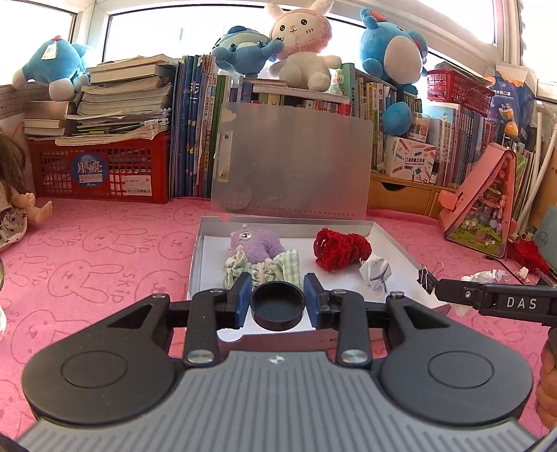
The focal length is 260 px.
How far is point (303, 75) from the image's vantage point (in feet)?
1.659

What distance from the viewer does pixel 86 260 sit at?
0.936 ft

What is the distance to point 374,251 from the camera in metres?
0.410

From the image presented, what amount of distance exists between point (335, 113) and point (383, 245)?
28.0 cm

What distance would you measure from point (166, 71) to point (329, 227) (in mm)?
418

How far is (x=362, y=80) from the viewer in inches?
20.44

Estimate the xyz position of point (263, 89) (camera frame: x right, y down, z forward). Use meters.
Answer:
(-0.031, -0.257, 0.473)

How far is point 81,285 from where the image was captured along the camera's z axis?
0.797 ft

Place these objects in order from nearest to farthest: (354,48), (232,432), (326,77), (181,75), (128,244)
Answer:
(232,432) → (128,244) → (181,75) → (326,77) → (354,48)

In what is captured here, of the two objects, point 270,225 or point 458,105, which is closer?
point 270,225

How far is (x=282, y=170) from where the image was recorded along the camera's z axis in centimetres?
50.3

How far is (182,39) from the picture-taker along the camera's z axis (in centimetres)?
56.6

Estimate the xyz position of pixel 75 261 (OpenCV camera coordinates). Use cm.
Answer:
(-28.1, 5.9, 27.7)

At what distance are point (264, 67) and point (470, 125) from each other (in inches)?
22.75

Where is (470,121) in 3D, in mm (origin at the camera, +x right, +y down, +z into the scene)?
(537, -272, 543)

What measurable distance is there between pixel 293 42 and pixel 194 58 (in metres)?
0.242

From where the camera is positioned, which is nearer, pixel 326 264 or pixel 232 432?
pixel 232 432

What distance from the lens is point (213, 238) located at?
1.259 ft

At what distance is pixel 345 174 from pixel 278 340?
1.273 ft

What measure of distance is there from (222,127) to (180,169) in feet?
0.396

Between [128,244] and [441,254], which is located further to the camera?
[441,254]

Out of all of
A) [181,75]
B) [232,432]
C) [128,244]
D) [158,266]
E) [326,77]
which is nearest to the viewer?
[232,432]

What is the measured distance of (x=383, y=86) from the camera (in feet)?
1.733
